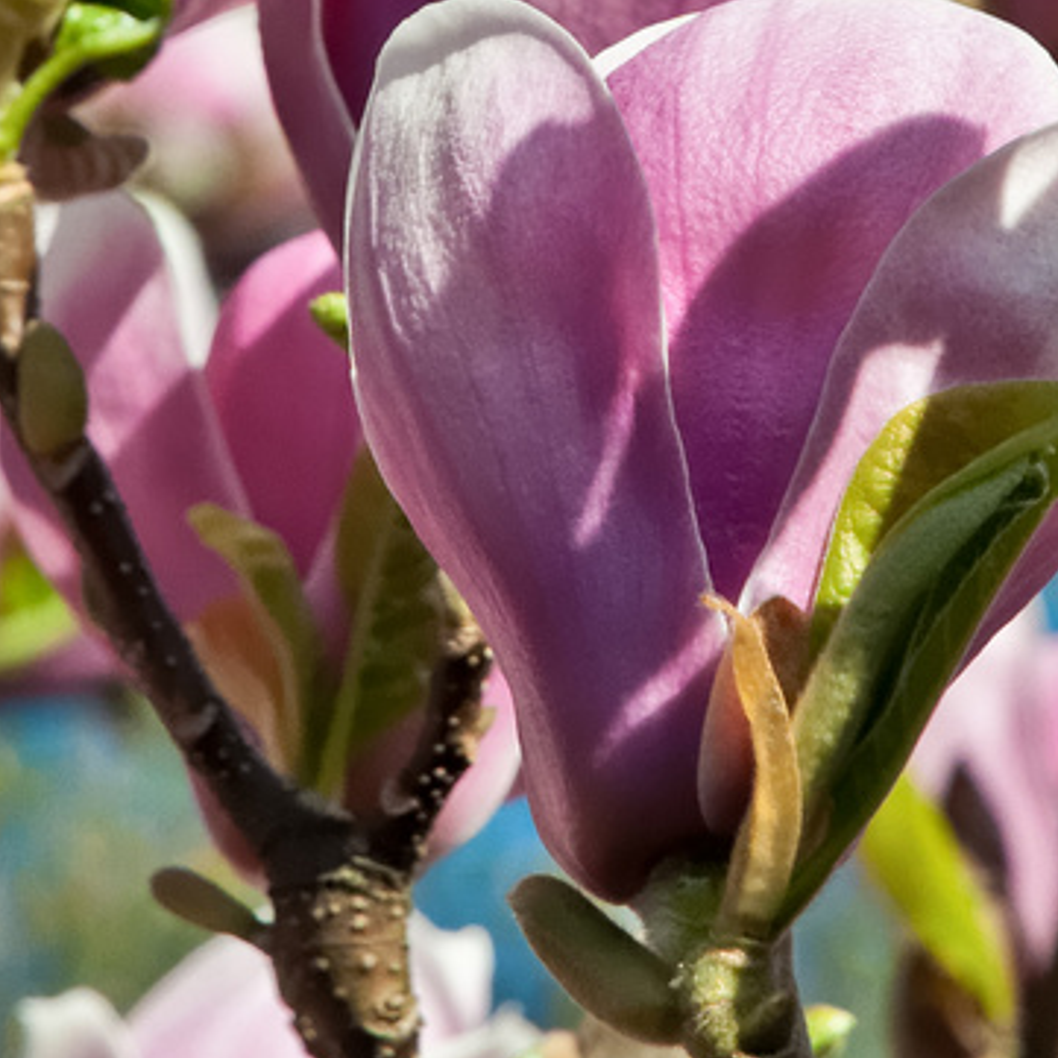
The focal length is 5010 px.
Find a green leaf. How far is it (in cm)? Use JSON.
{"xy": [379, 625], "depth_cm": 49.3}
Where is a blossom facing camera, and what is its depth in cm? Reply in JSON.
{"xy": [722, 338], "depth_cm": 43.6}
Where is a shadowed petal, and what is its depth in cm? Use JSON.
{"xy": [537, 411], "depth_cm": 42.4}
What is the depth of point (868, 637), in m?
0.412
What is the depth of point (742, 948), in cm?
41.4
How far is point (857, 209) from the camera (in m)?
0.430
